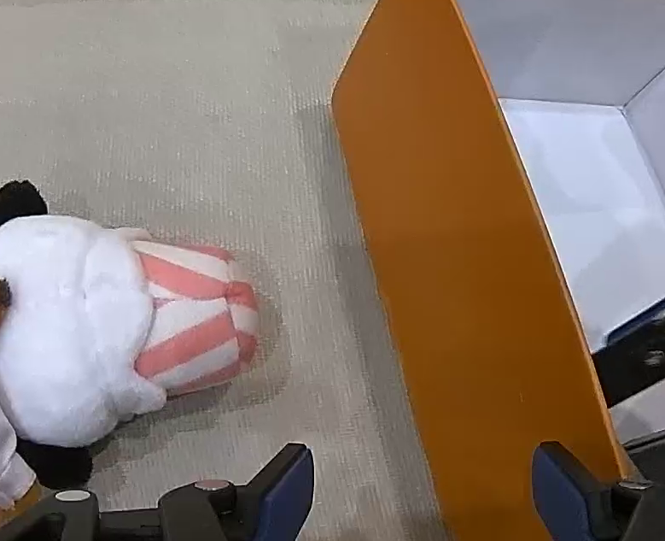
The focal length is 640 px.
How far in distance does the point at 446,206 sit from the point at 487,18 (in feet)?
0.38

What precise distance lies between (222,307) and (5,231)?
84 millimetres

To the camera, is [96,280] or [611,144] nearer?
[96,280]

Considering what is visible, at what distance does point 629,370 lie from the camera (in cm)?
17.0

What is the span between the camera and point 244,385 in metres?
0.27

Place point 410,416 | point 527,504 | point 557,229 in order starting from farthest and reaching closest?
point 557,229
point 410,416
point 527,504

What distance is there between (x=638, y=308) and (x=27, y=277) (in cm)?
30.0

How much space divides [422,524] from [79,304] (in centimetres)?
16.5

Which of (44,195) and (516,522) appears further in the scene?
(44,195)

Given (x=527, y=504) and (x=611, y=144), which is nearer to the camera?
(x=527, y=504)

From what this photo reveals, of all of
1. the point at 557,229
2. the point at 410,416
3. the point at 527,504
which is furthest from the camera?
the point at 557,229

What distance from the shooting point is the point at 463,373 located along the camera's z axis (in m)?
0.23

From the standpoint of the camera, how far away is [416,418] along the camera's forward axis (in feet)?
0.88

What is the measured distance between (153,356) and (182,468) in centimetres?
6.7

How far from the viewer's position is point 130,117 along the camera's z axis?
30.8cm

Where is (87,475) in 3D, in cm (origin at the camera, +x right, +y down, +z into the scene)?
(-9.5, 7.5, 22.1)

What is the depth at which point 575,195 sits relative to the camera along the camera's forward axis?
13.57 inches

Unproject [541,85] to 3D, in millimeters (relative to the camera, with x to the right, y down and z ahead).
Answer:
(119, -109, 350)

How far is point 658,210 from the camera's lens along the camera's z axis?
36.0 cm

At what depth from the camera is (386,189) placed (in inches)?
10.63

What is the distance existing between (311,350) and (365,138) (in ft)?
0.32

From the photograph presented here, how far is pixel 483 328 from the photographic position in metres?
0.21

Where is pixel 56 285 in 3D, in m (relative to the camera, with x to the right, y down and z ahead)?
(-0.090, 0.004, 0.194)
